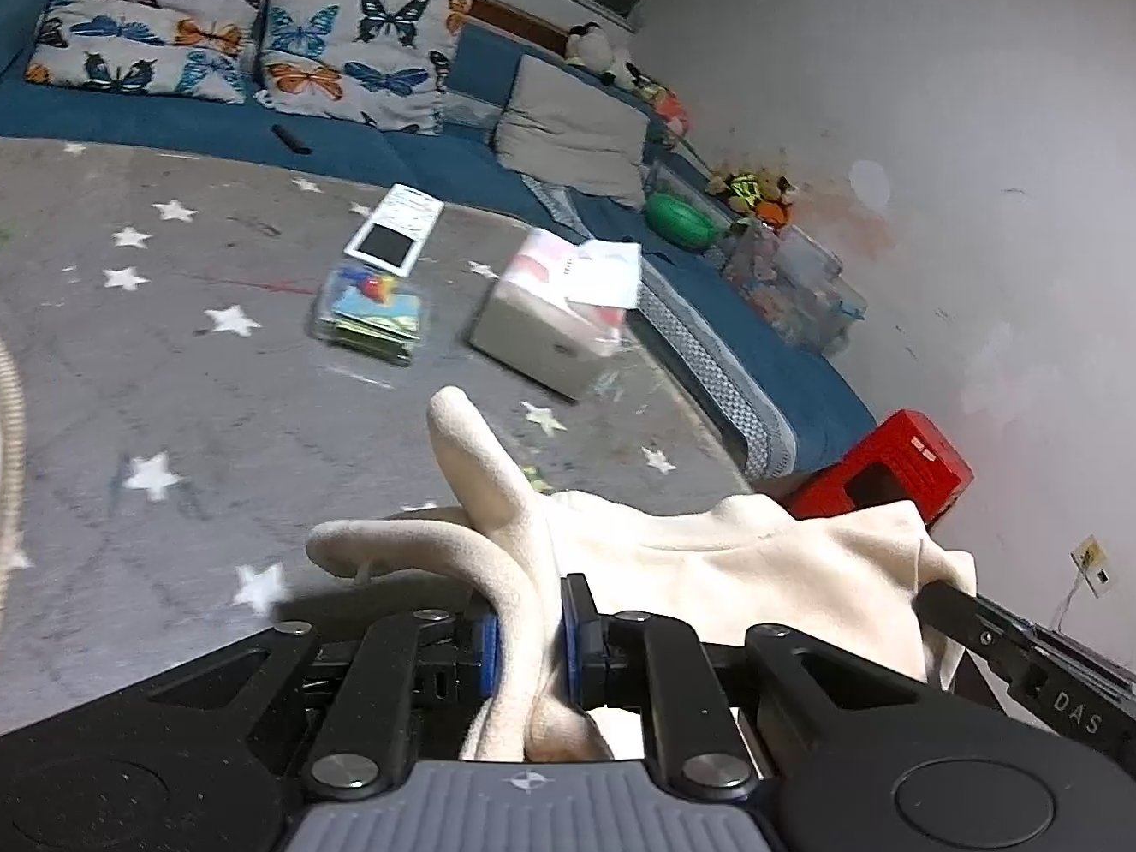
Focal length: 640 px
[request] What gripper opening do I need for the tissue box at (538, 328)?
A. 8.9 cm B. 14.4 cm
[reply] A.
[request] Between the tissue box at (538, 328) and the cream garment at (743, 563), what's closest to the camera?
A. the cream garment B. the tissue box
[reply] A.
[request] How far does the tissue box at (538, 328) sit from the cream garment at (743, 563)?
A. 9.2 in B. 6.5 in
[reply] A.
